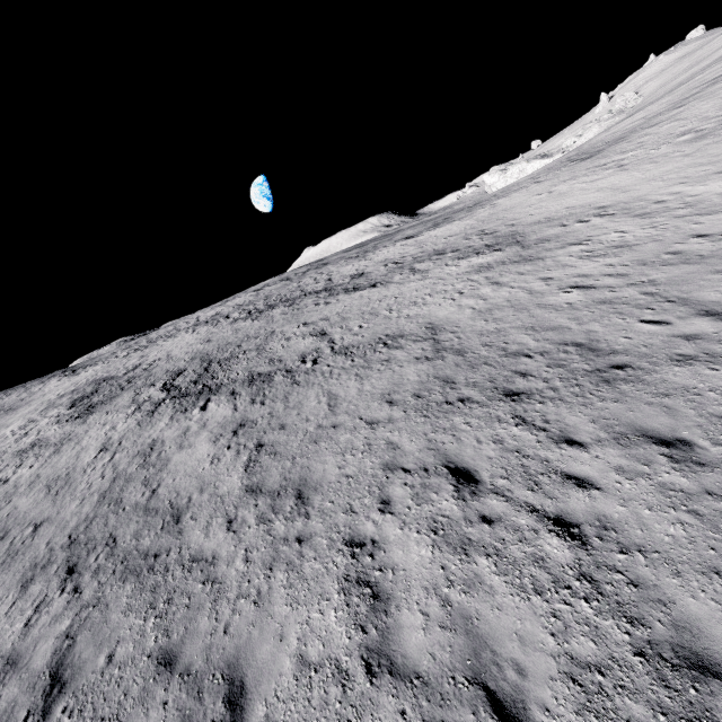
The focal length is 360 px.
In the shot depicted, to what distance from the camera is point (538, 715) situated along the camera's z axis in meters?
4.62

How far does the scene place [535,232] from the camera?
2219cm

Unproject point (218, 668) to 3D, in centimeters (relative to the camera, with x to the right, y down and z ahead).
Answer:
(-252, 542, 637)

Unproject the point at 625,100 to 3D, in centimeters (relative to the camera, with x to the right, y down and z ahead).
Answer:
(4946, -4862, 6750)

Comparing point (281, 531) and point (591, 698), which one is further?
point (281, 531)

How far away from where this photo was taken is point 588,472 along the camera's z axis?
735 centimetres

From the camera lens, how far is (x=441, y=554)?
6859 millimetres

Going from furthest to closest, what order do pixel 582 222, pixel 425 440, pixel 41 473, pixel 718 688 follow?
pixel 582 222
pixel 41 473
pixel 425 440
pixel 718 688

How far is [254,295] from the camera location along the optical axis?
195 feet

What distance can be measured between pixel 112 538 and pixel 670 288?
19.1 m

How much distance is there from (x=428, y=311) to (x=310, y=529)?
12.3 metres

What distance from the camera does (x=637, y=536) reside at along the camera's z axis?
6.02 m

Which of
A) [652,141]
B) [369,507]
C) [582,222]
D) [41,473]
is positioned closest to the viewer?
[369,507]

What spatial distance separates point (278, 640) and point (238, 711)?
103 centimetres

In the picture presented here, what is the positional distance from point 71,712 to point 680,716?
31.1ft

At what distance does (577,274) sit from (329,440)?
12.4 m

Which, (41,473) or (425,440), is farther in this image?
(41,473)

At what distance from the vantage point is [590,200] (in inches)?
909

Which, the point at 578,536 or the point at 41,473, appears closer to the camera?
the point at 578,536

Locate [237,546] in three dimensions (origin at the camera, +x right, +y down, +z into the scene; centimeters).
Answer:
(-297, 447, 869)

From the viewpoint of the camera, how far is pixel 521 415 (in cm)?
936

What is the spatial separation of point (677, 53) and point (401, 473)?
114 metres

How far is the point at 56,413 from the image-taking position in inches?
1137
